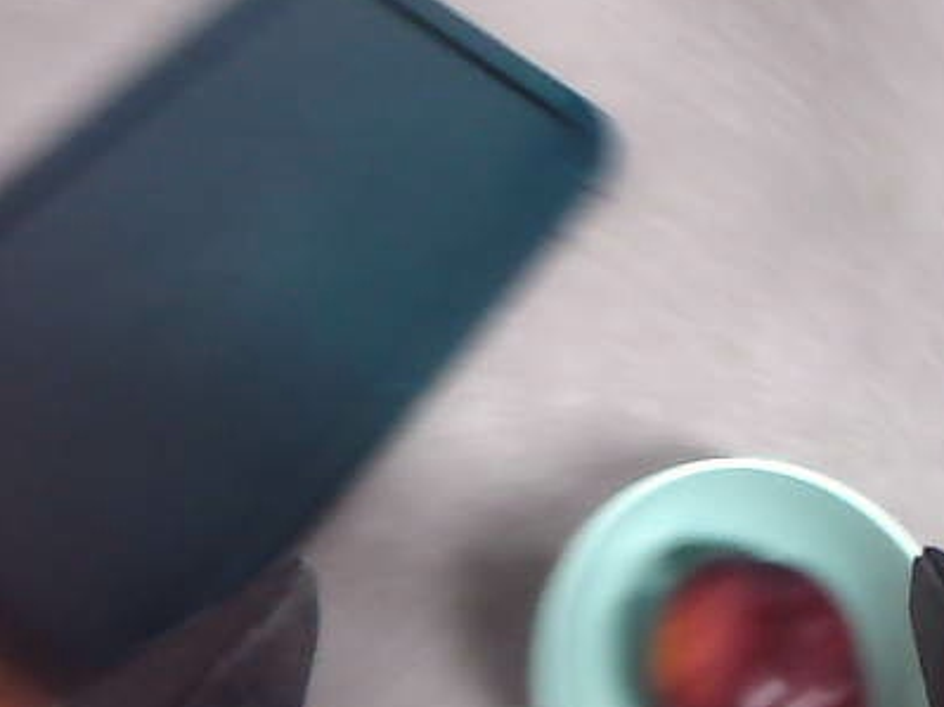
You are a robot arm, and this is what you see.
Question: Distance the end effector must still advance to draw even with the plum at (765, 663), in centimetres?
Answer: 14.2

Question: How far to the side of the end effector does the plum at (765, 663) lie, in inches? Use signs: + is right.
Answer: 1.6

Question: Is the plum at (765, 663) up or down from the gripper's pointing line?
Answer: down

